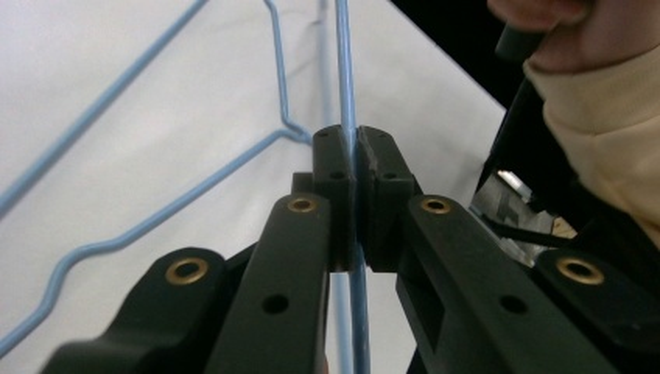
The range from the camera to point [53, 259] is fifteen centimetres.
In the comparison between point [170, 77] and point [59, 105], the closer to the camera is point [59, 105].
Of point [638, 111] and point [498, 122], the one farther from the camera is point [498, 122].
The distance from the camera to point [589, 84] is twenty-one centimetres.
Point [228, 165] has a depth from the camera of twenty-one centimetres.
The segment joining point [498, 122] and point [53, 259] has a length of forty-four centimetres.
Straight-line distance, point [170, 77] to point [638, 111]: thirty-one centimetres.
The real-world distance between point [589, 84] and point [59, 105] is approximately thirty-one centimetres.
